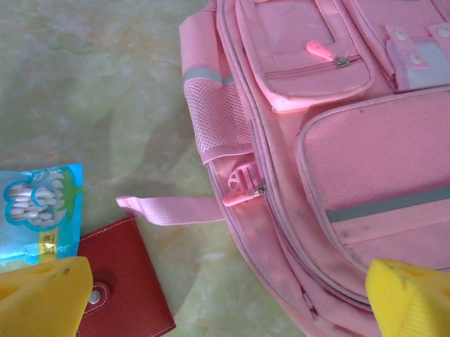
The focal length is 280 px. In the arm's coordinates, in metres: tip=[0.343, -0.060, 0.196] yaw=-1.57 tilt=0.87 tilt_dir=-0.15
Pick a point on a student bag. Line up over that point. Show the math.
Student bag: pixel (337, 140)
Where the gripper would land: (195, 262)
Offset right in the picture ≈ 0.109 m
Offset up in the picture ≈ 0.098 m
Picture right, in the arm's axes = (cos(yaw), sin(yaw)) = (cos(-1.57), sin(-1.57)) = (0.001, -1.000)
Picture up, in the arm's axes = (-sin(yaw), cos(yaw)) = (1.000, 0.001)
Move = offset right × picture right + offset up × picture up = 0.109 × (0.001, -1.000) + 0.098 × (1.000, 0.001) = (0.098, -0.109) m
Goal = tip + move = (0.343, -0.060) + (0.098, -0.109) = (0.441, -0.169) m
Distance to move = √(0.098² + (-0.109)²) = 0.147 m
Already lined up (within 0.02 m)? 0.147 ≥ 0.02, so no
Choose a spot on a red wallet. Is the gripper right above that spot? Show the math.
Red wallet: pixel (123, 281)
Where the gripper would land: (195, 262)
Offset right in the picture ≈ -0.062 m
Offset up in the picture ≈ -0.017 m
Picture right, in the arm's axes = (cos(yaw), sin(yaw)) = (cos(-1.57), sin(-1.57)) = (0.001, -1.000)
Picture up, in the arm's axes = (-sin(yaw), cos(yaw)) = (1.000, 0.001)
Move = offset right × picture right + offset up × picture up = -0.062 × (0.001, -1.000) + (-0.017) × (1.000, 0.001) = (-0.017, 0.062) m
Goal = tip + move = (0.343, -0.060) + (-0.017, 0.062) = (0.326, 0.002) m
Distance to move = √((-0.017)² + 0.062²) = 0.064 m
Lined up (within 0.02 m)? 0.064 ≥ 0.02, so no
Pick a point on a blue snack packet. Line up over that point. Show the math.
Blue snack packet: pixel (39, 211)
Where the gripper would land: (195, 262)
Offset right in the picture ≈ -0.140 m
Offset up in the picture ≈ 0.039 m
Picture right, in the arm's axes = (cos(yaw), sin(yaw)) = (cos(-1.57), sin(-1.57)) = (0.001, -1.000)
Picture up, in the arm's axes = (-sin(yaw), cos(yaw)) = (1.000, 0.001)
Move = offset right × picture right + offset up × picture up = -0.140 × (0.001, -1.000) + 0.039 × (1.000, 0.001) = (0.039, 0.140) m
Goal = tip + move = (0.343, -0.060) + (0.039, 0.140) = (0.382, 0.080) m
Distance to move = √(0.039² + 0.140²) = 0.145 m
Already lined up (within 0.02 m)? 0.145 ≥ 0.02, so no
